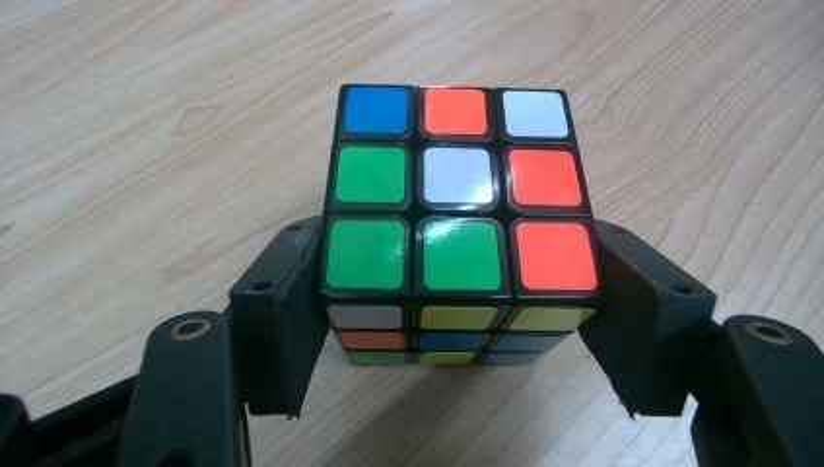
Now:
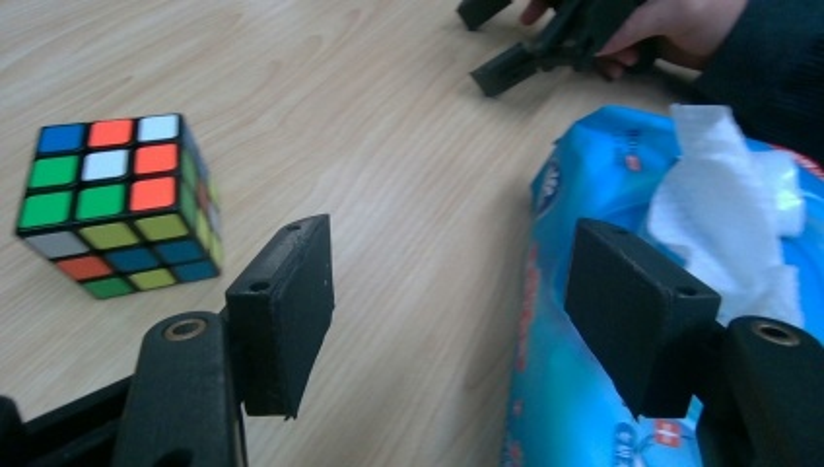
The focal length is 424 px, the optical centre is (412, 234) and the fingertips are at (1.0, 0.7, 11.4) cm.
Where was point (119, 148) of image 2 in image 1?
[475, 145]
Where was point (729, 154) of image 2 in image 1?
out of view
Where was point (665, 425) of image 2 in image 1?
out of view
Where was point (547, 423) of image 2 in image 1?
out of view
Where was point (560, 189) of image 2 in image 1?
out of view
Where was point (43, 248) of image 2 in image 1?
[339, 318]
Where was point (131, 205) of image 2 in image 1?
[516, 276]
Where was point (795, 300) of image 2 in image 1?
out of view
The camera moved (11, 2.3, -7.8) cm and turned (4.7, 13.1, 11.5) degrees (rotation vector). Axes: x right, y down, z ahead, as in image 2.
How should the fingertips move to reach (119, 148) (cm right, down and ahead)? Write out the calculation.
In image 1: (475, 145)
Lens distortion: small
Corrected for the turn = (475, 145) rotated by (-4.7, -13.1, -11.5) degrees = (363, 180)
Parallax in x = 363 − 119 = 244 px
Pixels from centre = 363 − 412 = -49 px
Depth = (focal length × move right − pixels from centre × move ahead) / parallax = (424 × 11 − (-49) × (-7.8)) / 244 = (4664 − 382.2) / 244 = 4281.8 / 244 = 17.5 cm
Right of the camera = (x − centre x) × depth / focal length = (119 − 412) × 17.5 / 424 = -12.1 cm
Down from the camera = (y − centre y) × depth / focal length = (148 − 234) × 17.5 / 424 = -3.5 cm
Offset = (right, down, depth) − fingertips = (-12.1, -3.5, 17.5) − (1.0, 0.7, 11.4) = (-13.1, -4.2, 6.1) cm
Would the fingertips close on that exact spot? no
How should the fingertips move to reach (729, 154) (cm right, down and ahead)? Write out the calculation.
In image 1: out of view, so can't triangulate
Depth by eye ≈ 14.1 cm
Right of the camera ≈ 10.7 cm
Down from the camera ≈ -2.7 cm
Offset = (right, down, depth) − fingertips = (10.7, -2.7, 14.1) − (1.0, 0.7, 11.4) = (9.7, -3.4, 2.7) cm
Would the fingertips close on that exact spot? no
